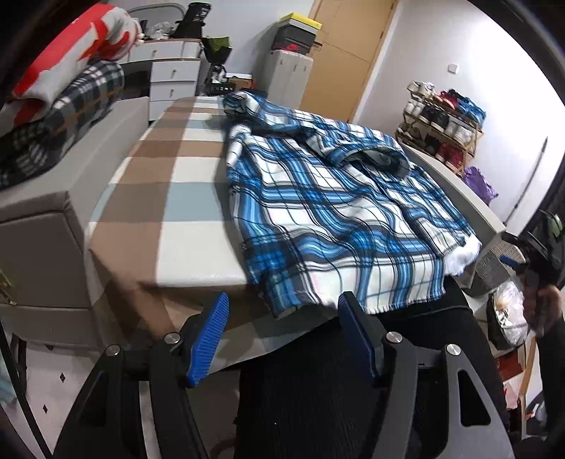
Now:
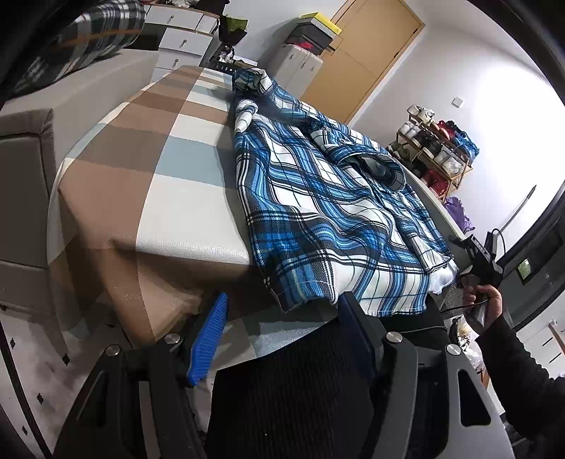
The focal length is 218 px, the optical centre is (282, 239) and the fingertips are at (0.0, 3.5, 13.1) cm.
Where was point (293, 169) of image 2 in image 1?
[287, 186]
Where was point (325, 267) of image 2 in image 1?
[304, 278]
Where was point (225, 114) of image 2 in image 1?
[220, 145]
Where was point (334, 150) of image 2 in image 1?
[331, 154]
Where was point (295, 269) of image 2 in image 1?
[278, 284]
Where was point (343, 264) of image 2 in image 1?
[326, 272]
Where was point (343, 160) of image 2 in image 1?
[341, 161]
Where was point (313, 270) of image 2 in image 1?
[292, 283]
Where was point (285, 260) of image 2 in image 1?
[271, 277]
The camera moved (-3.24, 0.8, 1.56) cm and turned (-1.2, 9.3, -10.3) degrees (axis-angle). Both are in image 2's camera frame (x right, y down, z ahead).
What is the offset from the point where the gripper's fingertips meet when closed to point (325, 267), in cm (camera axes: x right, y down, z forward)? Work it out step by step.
In image 1: (304, 278)
Lens distortion: small
With the camera's turn undone = (304, 278) rotated by (1.2, -9.3, 10.3) degrees = (262, 273)
Disparity in x = 262 - 325 = -63 px
Pixels from centre = 262 - 282 = -20 px
Depth = (focal length * move right - pixels from centre * move ahead) / disparity = (218 * (-3.24) - (-20) * 1.56) / (-63) = (-706.32 - (-31.2)) / (-63) = -675.12 / (-63) = 10.7 cm
Right of the camera = (x - centre x) * depth / focal length = (325 - 282) * 10.7 / 218 = 2.1 cm
Down from the camera = (y - centre y) * depth / focal length = (267 - 239) * 10.7 / 218 = 1.4 cm
From the fingertips = (right, down, depth) - fingertips = (2.1, 1.4, 10.7) - (0.0, 3.5, 13.1) = (2.1, -2.1, -2.4) cm
Between the fingers? no
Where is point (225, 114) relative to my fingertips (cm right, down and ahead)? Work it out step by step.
In image 1: (220, 145)
Lens distortion: too large to triangulate
Estimated depth ≈ 23.4 cm
Right of the camera ≈ -7.1 cm
Down from the camera ≈ -15.7 cm
From the fingertips = (right, down, depth) - fingertips = (-7.1, -15.7, 23.4) - (0.0, 3.5, 13.1) = (-7.1, -19.2, 10.3) cm
Between the fingers? no
